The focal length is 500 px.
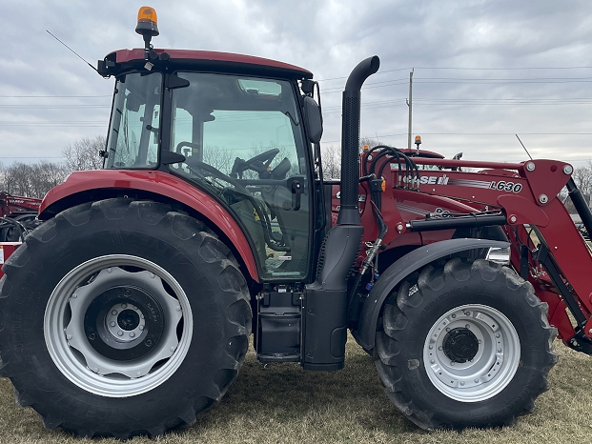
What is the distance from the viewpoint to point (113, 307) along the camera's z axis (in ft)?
10.4

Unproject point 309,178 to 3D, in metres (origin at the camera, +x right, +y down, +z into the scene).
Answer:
(0.09, -0.29, 3.40)

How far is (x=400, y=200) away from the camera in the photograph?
145 inches

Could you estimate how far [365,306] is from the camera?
3.24 metres

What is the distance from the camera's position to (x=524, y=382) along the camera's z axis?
3.09 meters

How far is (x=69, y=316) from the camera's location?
3.17 m

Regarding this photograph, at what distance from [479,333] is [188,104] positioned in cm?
242

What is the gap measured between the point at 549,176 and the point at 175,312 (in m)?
2.67

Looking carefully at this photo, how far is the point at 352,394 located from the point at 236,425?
3.16ft

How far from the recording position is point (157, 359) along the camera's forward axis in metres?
3.13

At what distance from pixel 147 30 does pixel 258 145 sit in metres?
0.95

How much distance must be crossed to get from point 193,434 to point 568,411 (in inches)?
98.3

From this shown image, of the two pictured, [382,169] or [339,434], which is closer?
[339,434]

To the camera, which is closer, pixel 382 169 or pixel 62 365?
pixel 62 365

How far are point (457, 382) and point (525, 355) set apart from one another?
464mm

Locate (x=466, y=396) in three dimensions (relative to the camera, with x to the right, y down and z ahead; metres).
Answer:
(1.09, 1.12, 3.14)

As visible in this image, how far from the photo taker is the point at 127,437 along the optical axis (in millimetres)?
3001

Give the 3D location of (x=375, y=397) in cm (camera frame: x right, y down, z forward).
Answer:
(58, 130, 364)

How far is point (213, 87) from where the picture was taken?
3329 millimetres

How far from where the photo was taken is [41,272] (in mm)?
2982
